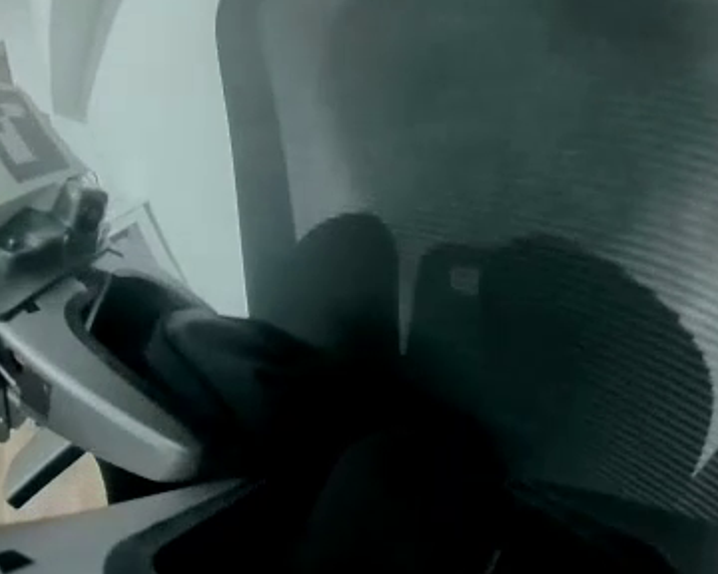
Question: Depth-wise, the spot at (615, 451) or the spot at (363, 218): which comes first?
Answer: spot at (615, 451)

Question: What's the distance to the spot at (571, 441) from the camera position (mm)? A rough figure will do. Just the number.
Answer: 110

Question: How far away from the viewer does the spot at (585, 383) sit (mm)? A rough figure will do. Just the number.
Answer: 107

